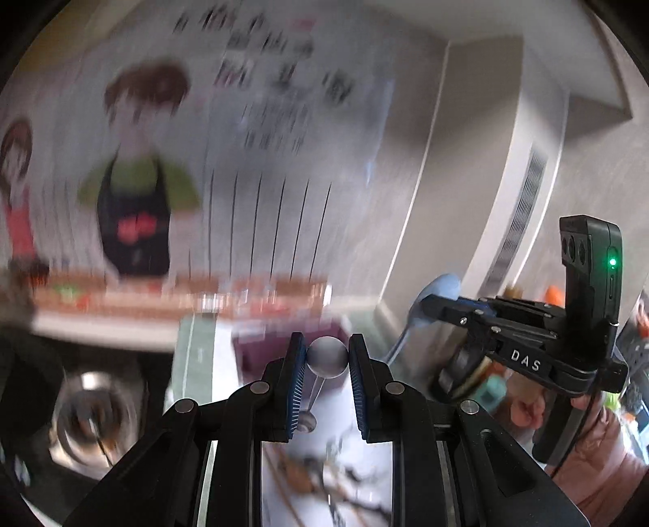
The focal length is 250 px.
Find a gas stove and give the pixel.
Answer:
[93,408]

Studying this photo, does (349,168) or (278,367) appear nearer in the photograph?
(278,367)

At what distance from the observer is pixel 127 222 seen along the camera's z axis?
0.337 metres

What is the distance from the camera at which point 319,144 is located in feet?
1.246

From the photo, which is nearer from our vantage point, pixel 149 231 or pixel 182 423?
pixel 182 423

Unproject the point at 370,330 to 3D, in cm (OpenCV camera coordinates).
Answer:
(10.2, 12.7, 55.0)

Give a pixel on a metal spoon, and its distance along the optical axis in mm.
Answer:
[328, 356], 116 mm

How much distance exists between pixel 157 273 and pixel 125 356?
17.9 cm

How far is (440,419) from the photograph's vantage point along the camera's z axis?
0.210 feet

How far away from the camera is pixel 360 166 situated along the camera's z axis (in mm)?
423

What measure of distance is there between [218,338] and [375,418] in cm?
45.2

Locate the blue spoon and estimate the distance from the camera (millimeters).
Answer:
(443, 283), 203 millimeters

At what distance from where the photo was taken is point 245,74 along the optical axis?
0.279 meters

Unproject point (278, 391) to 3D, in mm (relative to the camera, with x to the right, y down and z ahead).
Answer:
(-17, 41, 80)

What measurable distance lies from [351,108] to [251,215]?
25.5 centimetres

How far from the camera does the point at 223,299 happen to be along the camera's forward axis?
48.0 cm

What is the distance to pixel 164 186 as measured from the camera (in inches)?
13.15

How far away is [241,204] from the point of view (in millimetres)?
398

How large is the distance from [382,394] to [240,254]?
1.372 ft

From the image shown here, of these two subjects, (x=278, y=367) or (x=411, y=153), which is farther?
(x=411, y=153)
